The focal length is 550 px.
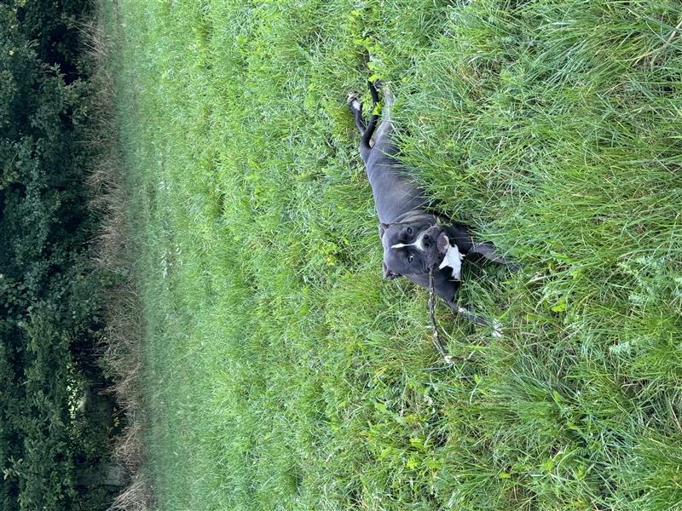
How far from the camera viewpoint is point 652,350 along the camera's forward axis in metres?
1.76

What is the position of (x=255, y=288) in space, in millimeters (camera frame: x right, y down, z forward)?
(-606, 232, 3904)

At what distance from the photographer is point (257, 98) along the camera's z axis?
375 cm

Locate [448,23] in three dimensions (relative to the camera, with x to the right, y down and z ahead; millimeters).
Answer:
(466, -1003, 2385)

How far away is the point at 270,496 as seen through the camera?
3582 millimetres

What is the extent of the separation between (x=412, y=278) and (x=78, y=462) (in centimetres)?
540

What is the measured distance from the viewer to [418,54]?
8.31 feet

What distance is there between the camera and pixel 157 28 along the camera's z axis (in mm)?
5641

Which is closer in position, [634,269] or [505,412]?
[634,269]

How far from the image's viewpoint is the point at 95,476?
20.2 feet

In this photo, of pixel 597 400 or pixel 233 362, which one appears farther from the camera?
pixel 233 362

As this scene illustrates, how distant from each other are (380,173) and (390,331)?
78 centimetres

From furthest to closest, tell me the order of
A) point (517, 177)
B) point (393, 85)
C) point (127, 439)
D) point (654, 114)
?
point (127, 439), point (393, 85), point (517, 177), point (654, 114)

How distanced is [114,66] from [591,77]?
6.64m

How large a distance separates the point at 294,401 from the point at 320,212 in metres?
1.17

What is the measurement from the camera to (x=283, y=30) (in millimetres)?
3389

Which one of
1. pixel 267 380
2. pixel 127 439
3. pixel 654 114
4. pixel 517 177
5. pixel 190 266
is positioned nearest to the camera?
pixel 654 114

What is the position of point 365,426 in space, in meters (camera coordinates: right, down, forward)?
(0.12, 0.87, 2.81)

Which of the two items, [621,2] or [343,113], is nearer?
[621,2]

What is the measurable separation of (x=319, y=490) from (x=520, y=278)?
1.79 meters

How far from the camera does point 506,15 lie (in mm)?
2176

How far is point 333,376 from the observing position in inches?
120

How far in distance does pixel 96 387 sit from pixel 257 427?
351 centimetres
